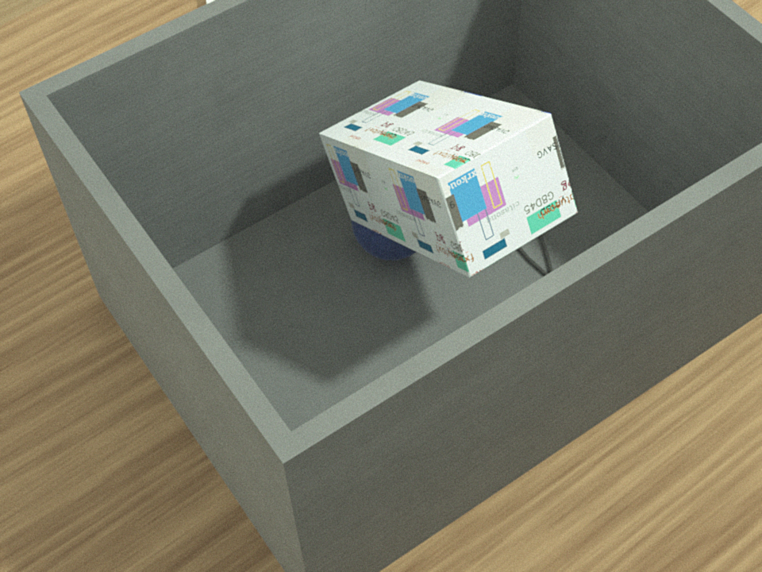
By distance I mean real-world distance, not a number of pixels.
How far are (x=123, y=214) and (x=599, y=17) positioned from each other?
38.9 cm

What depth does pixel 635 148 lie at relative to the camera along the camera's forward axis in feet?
2.91

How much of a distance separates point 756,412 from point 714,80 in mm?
233

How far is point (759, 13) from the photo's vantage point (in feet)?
3.42

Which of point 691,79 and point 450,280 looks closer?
point 691,79

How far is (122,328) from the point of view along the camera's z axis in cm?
86.1

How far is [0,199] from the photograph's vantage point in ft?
3.09

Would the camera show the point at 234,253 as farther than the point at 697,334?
Yes

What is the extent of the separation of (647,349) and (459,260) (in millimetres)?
148

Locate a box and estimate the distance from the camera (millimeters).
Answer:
[451,174], 686 millimeters

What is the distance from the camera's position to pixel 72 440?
0.82 metres

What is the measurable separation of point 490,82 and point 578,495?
36.5 cm

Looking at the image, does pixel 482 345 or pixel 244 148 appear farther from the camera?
pixel 244 148

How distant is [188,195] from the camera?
846 mm

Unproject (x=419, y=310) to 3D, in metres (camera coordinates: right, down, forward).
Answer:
(0.029, 0.018, 0.869)

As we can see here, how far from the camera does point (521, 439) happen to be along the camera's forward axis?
743mm

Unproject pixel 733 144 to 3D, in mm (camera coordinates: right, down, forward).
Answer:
(237, -94, 785)

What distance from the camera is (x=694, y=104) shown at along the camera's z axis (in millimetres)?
800
